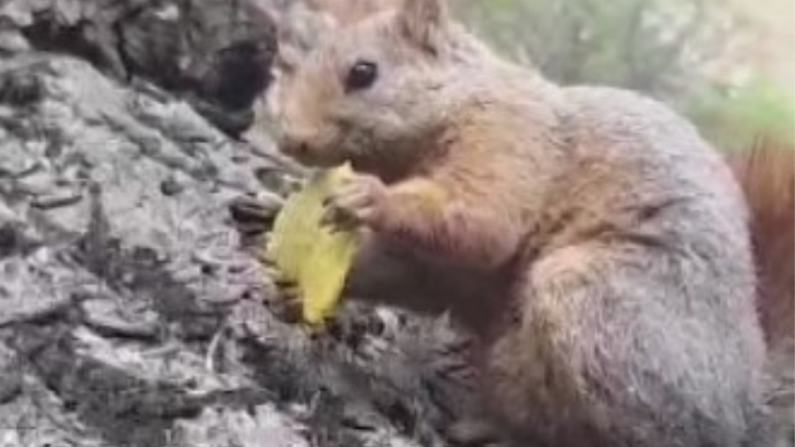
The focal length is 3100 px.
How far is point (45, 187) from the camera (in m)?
0.944
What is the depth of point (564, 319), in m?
0.922
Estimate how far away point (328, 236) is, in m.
0.931
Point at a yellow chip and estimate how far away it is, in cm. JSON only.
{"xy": [312, 248], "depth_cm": 93.7}
